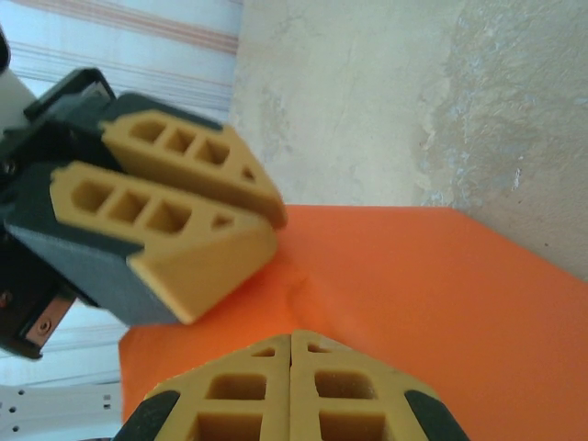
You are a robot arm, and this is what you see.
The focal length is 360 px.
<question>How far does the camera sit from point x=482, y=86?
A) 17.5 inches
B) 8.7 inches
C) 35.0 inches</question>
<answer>B)</answer>
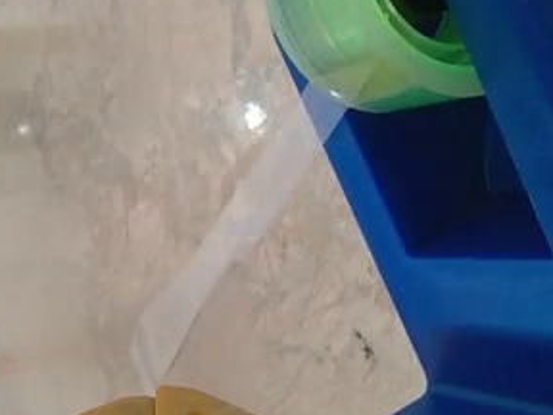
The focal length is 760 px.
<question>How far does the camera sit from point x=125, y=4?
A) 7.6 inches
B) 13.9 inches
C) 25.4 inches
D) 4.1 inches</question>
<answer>B)</answer>
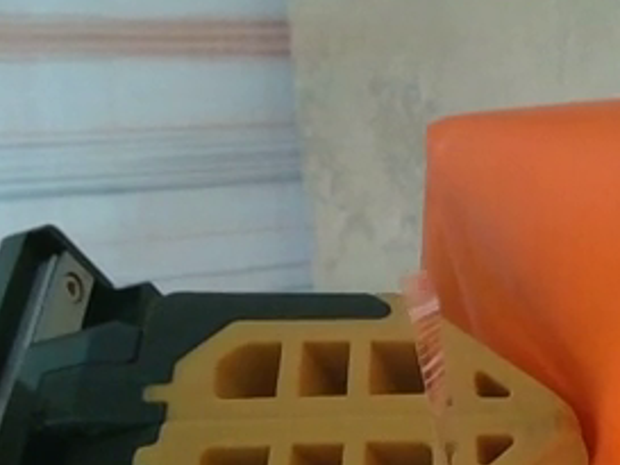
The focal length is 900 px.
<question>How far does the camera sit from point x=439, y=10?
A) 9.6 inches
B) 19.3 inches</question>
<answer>B)</answer>
